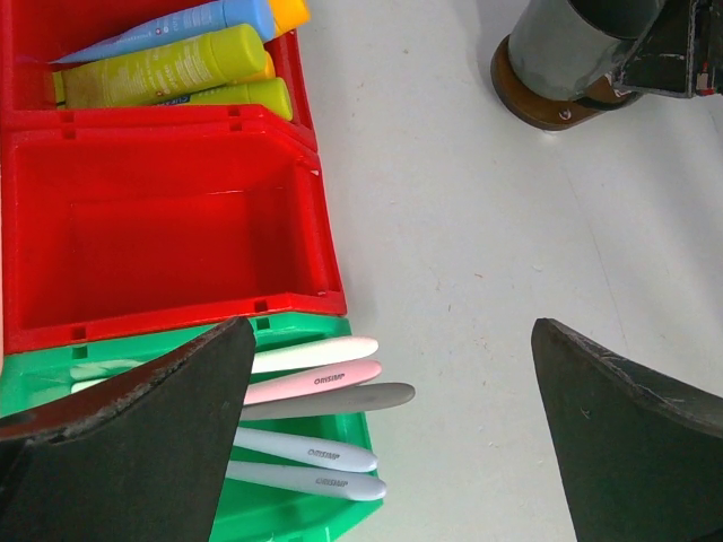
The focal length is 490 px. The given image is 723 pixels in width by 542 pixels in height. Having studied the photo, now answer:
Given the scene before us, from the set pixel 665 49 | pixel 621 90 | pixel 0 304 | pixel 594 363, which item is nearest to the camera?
pixel 594 363

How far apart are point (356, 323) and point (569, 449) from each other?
0.814 ft

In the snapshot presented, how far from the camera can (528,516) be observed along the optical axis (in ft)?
1.117

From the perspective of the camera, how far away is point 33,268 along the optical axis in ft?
0.876

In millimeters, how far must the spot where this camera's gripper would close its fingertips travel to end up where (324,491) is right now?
168

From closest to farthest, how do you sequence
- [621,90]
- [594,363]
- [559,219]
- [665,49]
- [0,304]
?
1. [594,363]
2. [0,304]
3. [665,49]
4. [621,90]
5. [559,219]

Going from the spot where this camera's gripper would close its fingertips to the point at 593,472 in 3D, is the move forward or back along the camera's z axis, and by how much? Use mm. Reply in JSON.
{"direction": "back", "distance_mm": 48}

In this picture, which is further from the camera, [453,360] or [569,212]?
[569,212]

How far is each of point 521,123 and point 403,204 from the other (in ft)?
0.475

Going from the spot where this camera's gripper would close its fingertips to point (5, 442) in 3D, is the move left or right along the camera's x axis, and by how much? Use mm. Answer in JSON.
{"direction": "left", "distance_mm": 52}

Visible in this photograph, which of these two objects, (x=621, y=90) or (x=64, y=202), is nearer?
(x=64, y=202)

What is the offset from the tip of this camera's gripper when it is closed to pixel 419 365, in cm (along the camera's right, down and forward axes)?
(3.4, 5.0, 20.8)

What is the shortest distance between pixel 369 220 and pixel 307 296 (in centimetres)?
11.4

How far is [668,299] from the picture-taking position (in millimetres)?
413

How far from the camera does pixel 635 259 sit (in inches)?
16.46

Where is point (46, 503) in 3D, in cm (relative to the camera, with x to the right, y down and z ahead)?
(-4.1, 3.0, 6.6)

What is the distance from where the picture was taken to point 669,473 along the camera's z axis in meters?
0.072

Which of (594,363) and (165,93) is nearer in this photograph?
(594,363)

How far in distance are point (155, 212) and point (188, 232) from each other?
0.086 feet

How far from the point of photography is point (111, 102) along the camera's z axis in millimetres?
321

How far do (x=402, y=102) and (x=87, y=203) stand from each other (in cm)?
25.4

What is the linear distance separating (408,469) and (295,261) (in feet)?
0.538

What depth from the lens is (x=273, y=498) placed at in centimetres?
29.9

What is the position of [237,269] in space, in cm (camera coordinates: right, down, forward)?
(-8.7, -0.1, 35.1)

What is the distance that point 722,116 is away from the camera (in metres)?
0.487

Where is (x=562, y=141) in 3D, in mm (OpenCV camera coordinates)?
(186, -120, 438)

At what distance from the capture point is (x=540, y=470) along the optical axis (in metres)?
0.351
